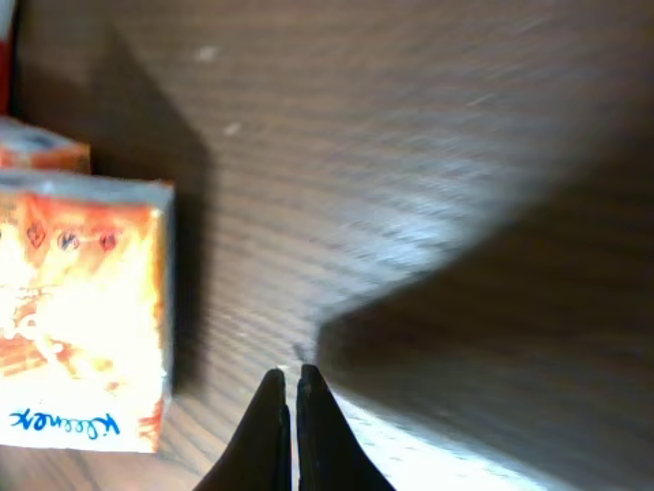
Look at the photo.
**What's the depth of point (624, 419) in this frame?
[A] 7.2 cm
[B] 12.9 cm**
[A] 7.2 cm

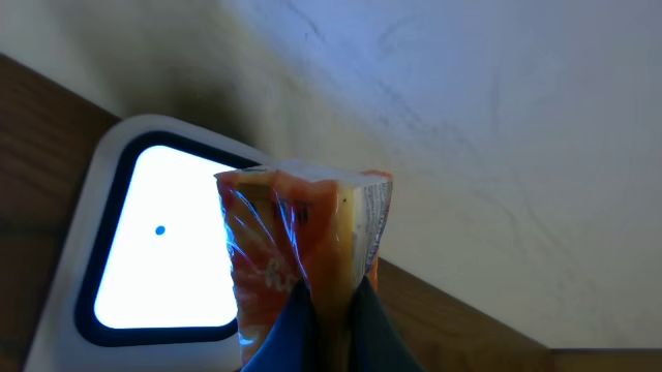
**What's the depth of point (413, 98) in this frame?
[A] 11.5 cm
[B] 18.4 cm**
[B] 18.4 cm

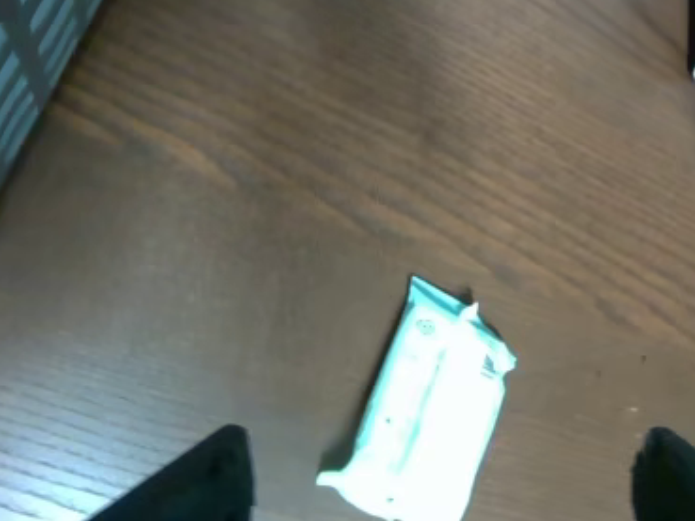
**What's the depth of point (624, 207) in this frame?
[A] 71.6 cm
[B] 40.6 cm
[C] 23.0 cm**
[B] 40.6 cm

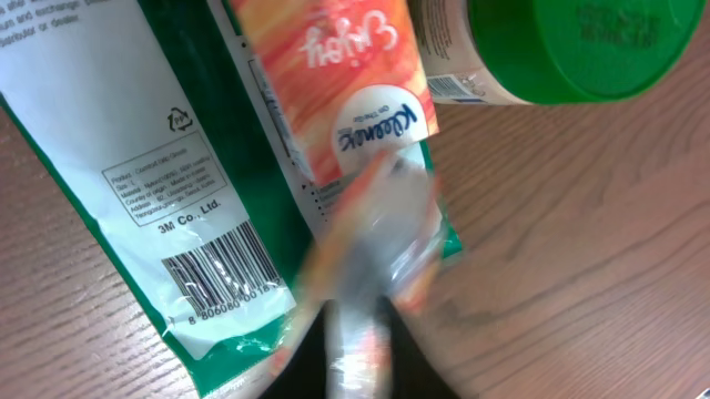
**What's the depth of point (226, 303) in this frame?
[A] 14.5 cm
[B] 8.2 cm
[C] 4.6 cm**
[A] 14.5 cm

